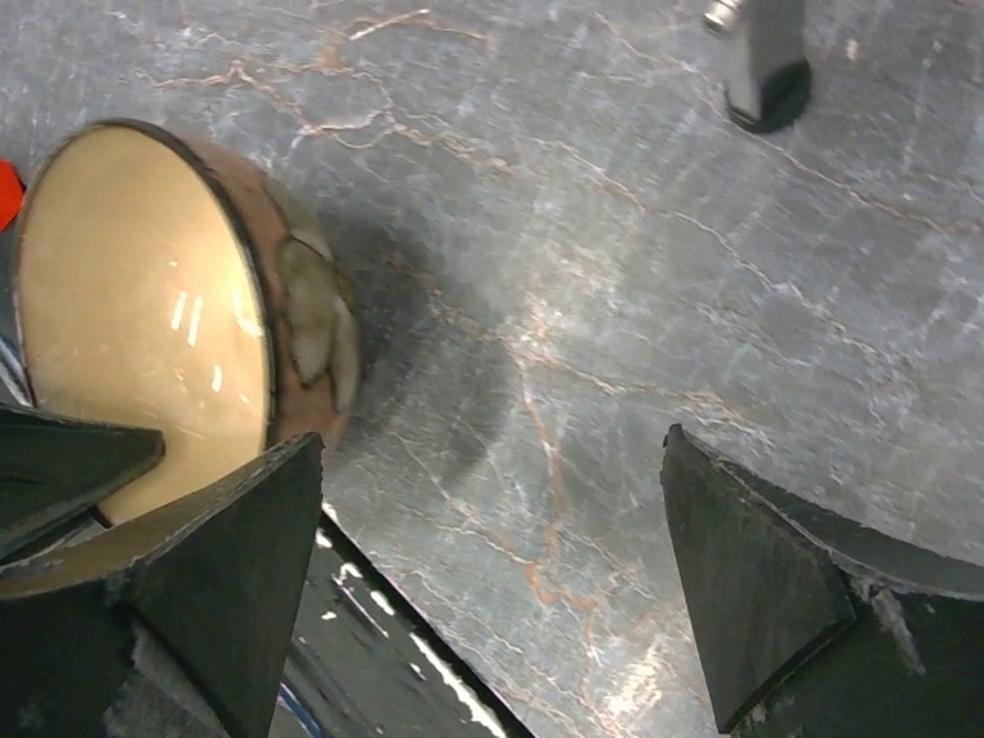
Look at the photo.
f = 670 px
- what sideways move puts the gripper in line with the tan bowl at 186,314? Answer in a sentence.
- The left/right displacement of the tan bowl at 186,314 relative to the tool tip is 11.3 cm left.
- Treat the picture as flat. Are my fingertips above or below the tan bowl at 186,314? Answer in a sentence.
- In the picture, the fingertips are below the tan bowl at 186,314.
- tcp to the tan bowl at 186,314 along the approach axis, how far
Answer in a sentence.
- The forward offset of the tan bowl at 186,314 from the gripper's fingertips along the gripper's pointing direction is 8.9 cm.
